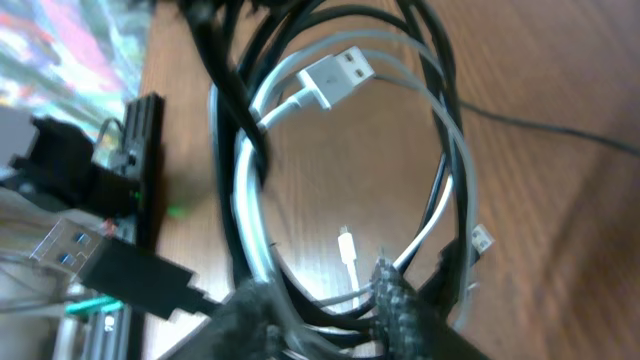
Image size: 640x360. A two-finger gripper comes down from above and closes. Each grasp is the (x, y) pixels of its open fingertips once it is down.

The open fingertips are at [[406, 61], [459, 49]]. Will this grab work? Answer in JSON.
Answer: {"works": false, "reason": "slips"}

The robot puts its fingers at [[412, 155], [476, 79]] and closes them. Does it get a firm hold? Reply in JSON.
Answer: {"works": true}

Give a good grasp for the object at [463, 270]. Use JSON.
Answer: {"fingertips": [[417, 153], [485, 143]]}

